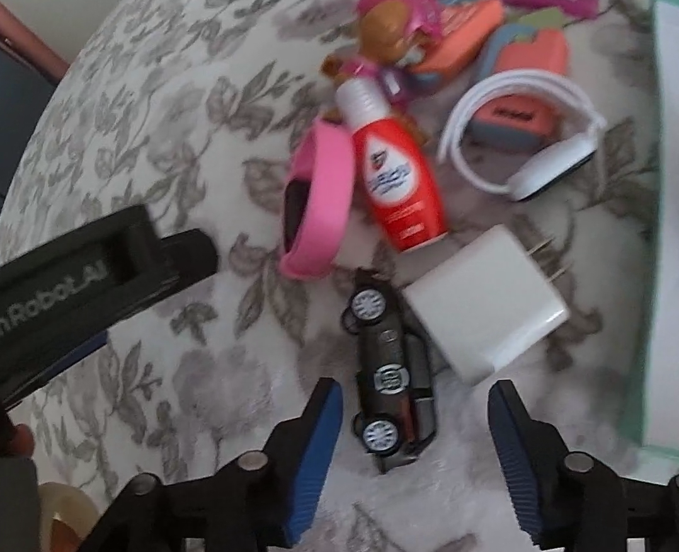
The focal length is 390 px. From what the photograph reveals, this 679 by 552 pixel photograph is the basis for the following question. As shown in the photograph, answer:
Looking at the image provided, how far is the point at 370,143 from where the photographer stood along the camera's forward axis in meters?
0.145

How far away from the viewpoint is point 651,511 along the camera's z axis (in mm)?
50

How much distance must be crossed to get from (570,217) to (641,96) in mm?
84

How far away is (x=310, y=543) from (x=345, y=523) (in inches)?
0.91

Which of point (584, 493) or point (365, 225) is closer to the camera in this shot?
point (584, 493)

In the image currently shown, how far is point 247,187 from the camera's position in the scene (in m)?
0.210

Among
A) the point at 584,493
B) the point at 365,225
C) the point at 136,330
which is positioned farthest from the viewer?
the point at 136,330

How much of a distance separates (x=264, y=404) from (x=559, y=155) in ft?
0.537

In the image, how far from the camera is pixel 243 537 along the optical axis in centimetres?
5.8

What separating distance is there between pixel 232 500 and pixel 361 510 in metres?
0.098

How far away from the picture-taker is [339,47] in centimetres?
21.3

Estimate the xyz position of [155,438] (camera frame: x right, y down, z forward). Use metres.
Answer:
(-0.115, 0.094, 0.200)

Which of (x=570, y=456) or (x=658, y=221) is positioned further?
(x=658, y=221)

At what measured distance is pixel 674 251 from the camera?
11.2 cm

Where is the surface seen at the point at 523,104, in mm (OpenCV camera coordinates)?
(72, -72, 134)

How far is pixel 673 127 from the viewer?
12.0 cm

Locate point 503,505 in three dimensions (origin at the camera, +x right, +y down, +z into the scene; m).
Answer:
(0.060, 0.090, 0.121)

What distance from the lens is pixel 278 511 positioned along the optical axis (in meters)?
0.068

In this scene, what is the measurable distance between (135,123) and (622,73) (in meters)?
0.361

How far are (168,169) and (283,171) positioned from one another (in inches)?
4.12

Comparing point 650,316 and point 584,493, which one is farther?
point 650,316

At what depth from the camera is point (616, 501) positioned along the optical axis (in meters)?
0.051

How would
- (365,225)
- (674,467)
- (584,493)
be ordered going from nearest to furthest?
(584,493) → (674,467) → (365,225)
